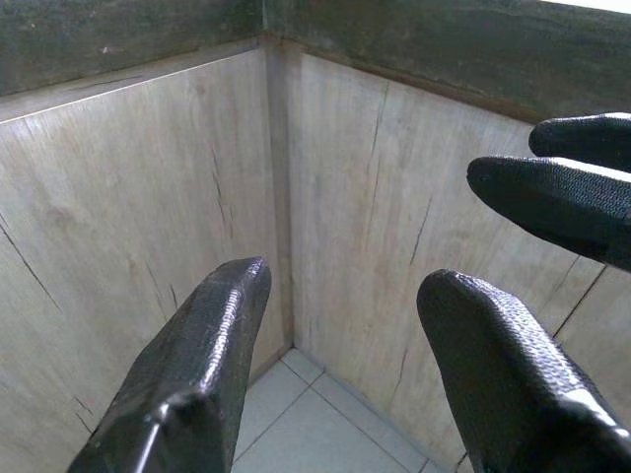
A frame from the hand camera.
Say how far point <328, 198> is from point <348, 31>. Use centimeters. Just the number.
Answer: 26.2
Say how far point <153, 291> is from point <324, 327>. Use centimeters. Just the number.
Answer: 40.9
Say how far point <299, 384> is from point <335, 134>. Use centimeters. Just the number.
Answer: 63.1
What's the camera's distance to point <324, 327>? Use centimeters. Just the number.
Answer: 86.4
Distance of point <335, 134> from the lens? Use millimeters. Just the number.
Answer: 542
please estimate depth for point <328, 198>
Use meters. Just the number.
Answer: 0.629
